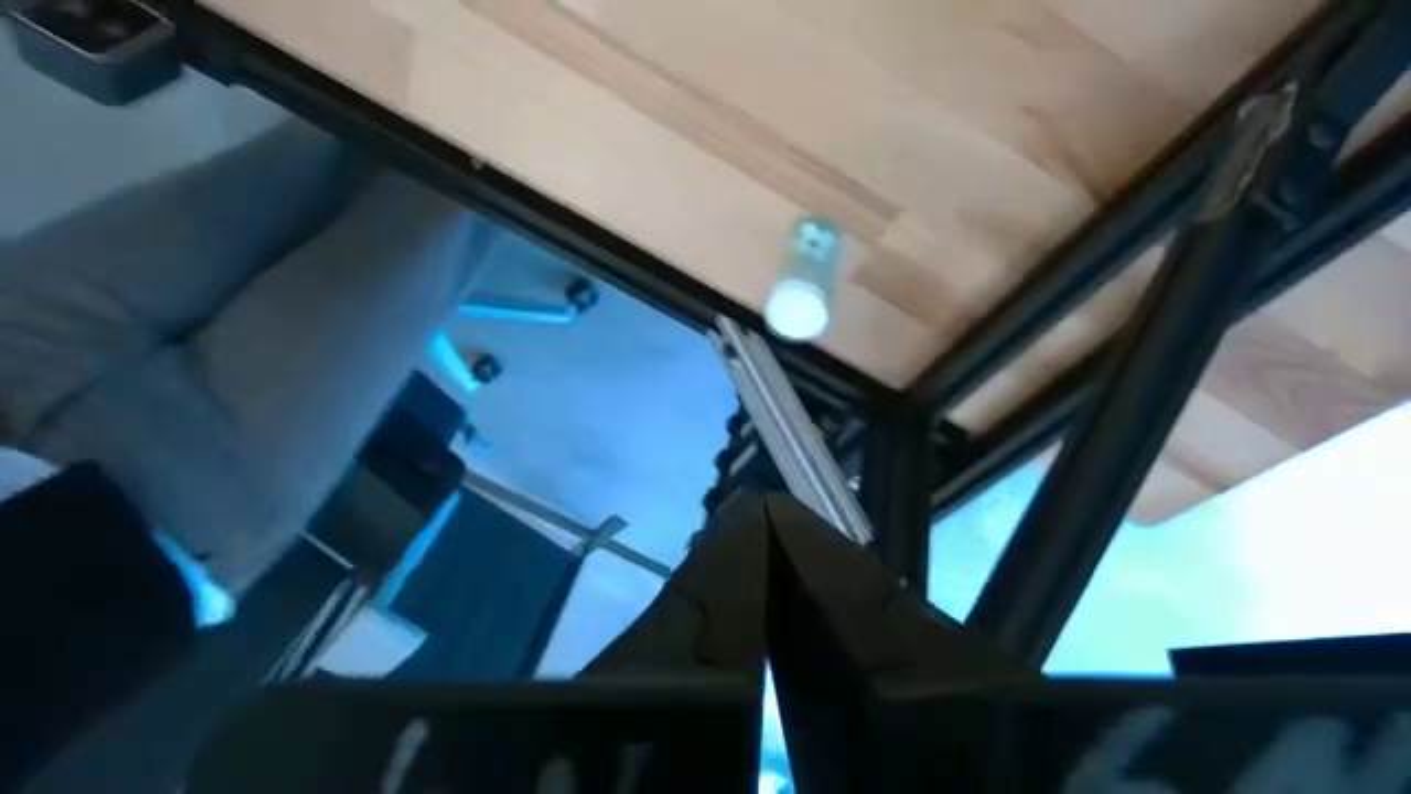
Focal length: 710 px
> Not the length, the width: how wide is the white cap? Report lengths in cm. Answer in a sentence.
The white cap has a width of 2.5cm.
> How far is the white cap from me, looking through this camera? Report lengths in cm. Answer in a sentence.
The white cap has a depth from the camera of 29.2cm.
